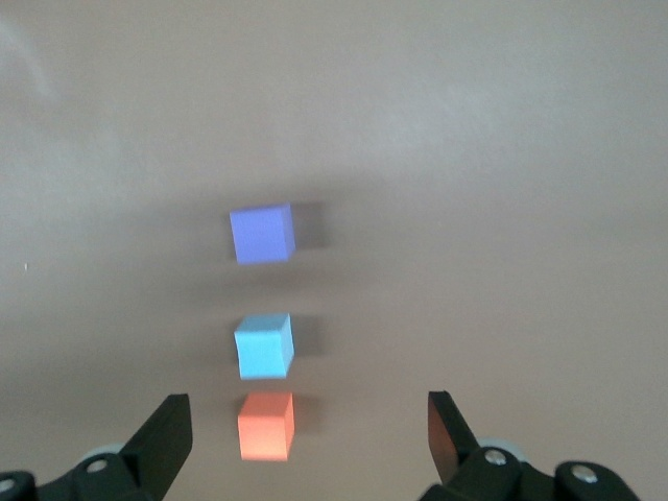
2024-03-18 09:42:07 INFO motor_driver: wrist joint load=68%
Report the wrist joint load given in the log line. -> 68%
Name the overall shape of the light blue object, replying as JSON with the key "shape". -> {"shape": "cube"}
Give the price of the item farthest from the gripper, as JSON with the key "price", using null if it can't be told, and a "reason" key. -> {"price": null, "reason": "can't tell the price from a photo"}
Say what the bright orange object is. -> It is a small, plain block.
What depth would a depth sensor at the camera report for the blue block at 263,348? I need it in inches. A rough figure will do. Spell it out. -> Twenty inches.
